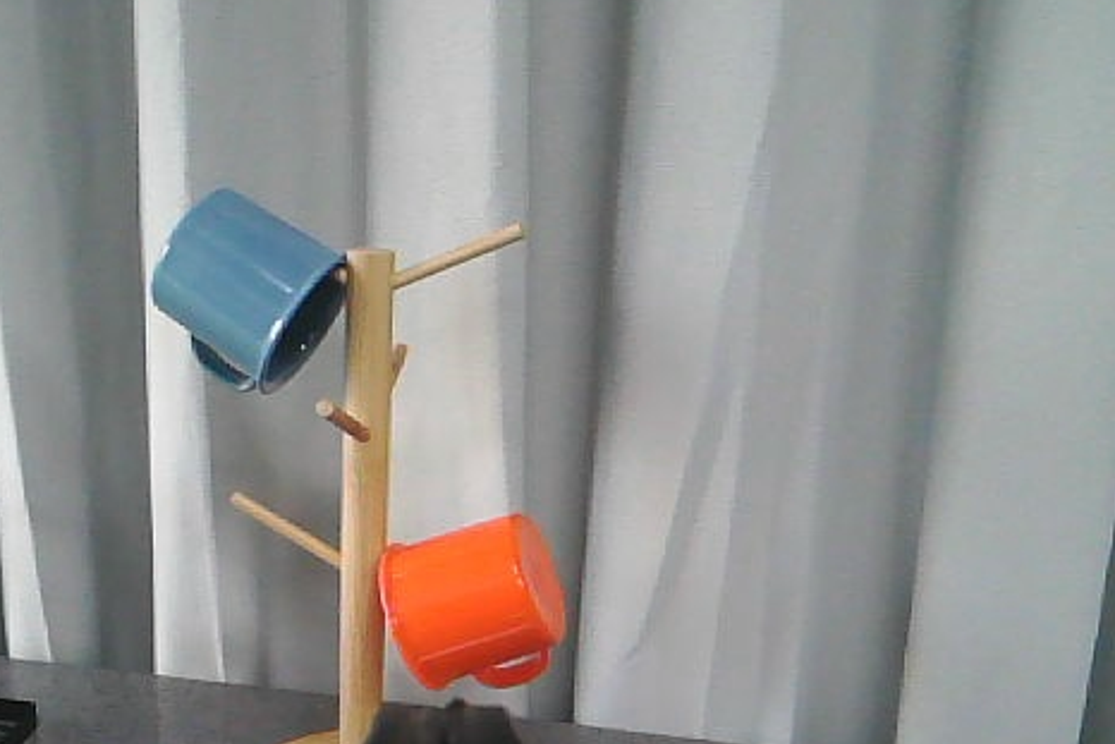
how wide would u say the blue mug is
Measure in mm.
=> 81 millimeters.
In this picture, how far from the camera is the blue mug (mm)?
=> 518 millimeters.
